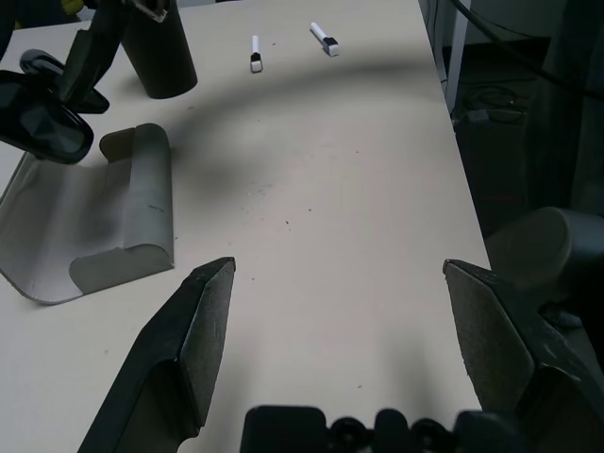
Seen from the camera, of the point at (207, 56) and the point at (71, 162) the further one is the point at (207, 56).
The point at (537, 254) sits 34.5 centimeters from the camera.
The z-distance from the camera to the point at (499, 90) is 178.9 centimeters.
